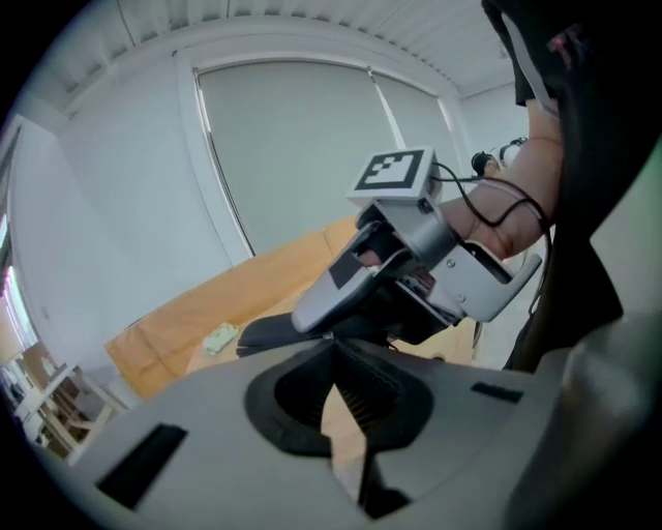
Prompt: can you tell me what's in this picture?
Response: it's a fisheye view over a gripper's dark jaws, with someone's arm working a second grey and white gripper in front of a white wall and a big window with its blind down.

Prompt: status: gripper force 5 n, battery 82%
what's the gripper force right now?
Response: the gripper force is 5 n.

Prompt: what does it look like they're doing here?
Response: someone seems to be using handheld grippers to handle a dark object on a table.

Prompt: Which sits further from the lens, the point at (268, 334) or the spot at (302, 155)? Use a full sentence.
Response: Of the pair the spot at (302, 155) and the point at (268, 334), the one farther out is the spot at (302, 155).

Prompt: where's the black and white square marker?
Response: on top of the other gripper

